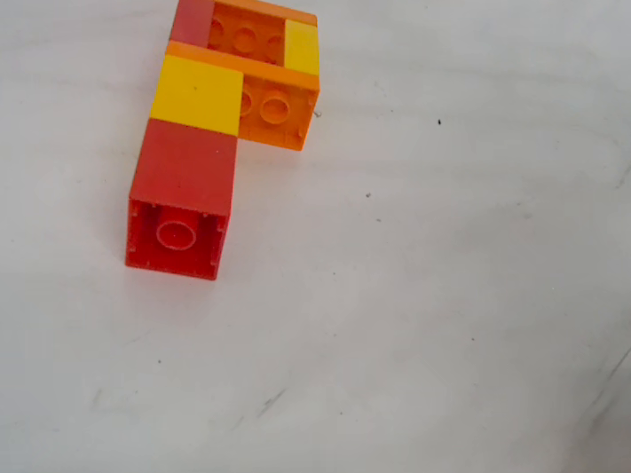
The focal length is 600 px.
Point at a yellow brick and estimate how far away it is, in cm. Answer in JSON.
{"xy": [199, 94], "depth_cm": 22.3}
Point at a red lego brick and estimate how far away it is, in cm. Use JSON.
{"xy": [187, 161], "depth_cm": 19.9}
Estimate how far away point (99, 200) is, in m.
0.220
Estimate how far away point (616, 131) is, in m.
0.355
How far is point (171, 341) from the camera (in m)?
0.192
